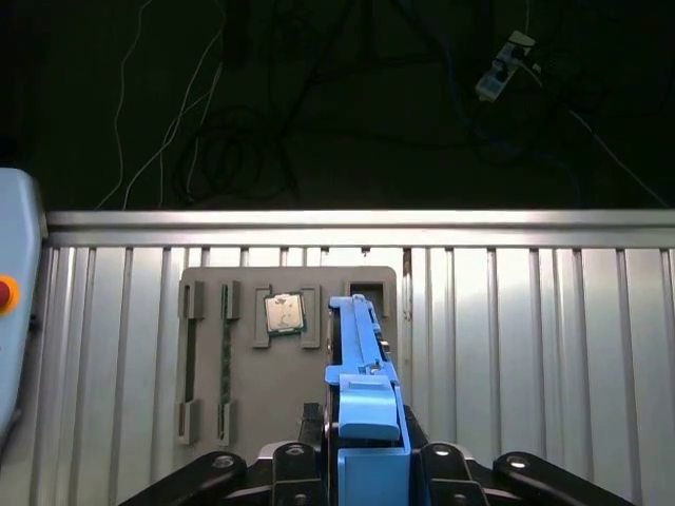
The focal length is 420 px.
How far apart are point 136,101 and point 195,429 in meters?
1.281

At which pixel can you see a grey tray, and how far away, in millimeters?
(210, 315), 396 millimeters

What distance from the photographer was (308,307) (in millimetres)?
384

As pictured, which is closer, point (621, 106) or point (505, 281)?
point (505, 281)

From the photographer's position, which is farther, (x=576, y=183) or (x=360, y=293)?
(x=576, y=183)

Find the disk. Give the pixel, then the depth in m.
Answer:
(353, 338), 0.182 m

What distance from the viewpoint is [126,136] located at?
1327mm

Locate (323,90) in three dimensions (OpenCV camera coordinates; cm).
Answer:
(-4.5, -51.9, 128.0)

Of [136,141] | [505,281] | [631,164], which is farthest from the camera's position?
[136,141]

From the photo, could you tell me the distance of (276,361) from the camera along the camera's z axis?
0.388 m

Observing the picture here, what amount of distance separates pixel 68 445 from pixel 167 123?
1139 mm

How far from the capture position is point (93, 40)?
4.520 ft

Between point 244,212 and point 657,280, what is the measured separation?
1.303 ft

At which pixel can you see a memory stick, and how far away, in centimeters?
(226, 358), 38.2 centimeters

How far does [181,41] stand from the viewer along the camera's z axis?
1.347 meters

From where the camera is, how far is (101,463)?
39.4 cm

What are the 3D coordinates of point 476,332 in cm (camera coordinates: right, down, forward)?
(13.0, 6.9, 39.0)

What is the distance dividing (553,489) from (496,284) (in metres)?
0.313

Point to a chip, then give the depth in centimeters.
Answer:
(284,311), 38.2 centimeters

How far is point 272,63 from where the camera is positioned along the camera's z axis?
4.282 ft

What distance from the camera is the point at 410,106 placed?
1.254 m
